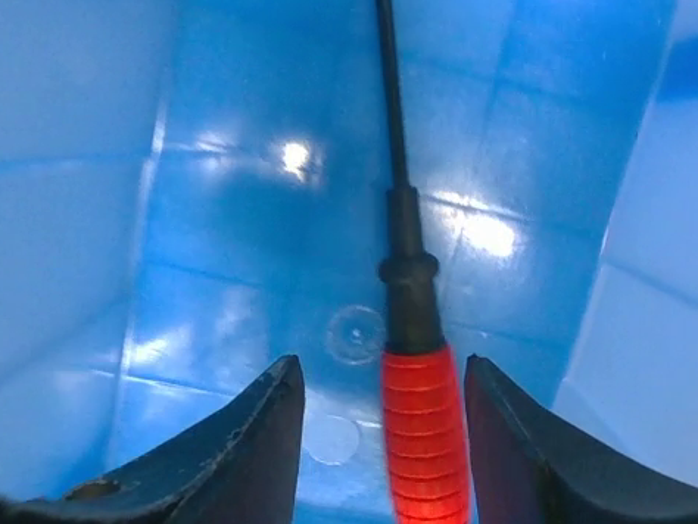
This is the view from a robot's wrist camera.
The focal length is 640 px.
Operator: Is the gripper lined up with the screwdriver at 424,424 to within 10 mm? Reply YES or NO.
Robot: NO
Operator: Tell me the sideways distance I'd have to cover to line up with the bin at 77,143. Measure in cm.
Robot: Compared with the fingertips, the bin at 77,143 sits off to the side by 6.1 cm left.
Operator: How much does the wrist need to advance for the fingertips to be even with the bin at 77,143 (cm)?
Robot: Measured along the approach axis, the fingertips are short of the bin at 77,143 by 2.1 cm.
